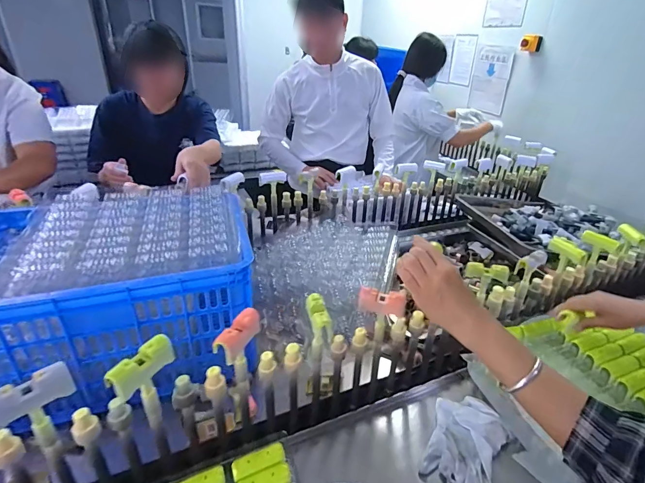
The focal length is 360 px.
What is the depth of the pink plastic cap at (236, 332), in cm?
50.5
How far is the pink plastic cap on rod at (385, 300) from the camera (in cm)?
59.0
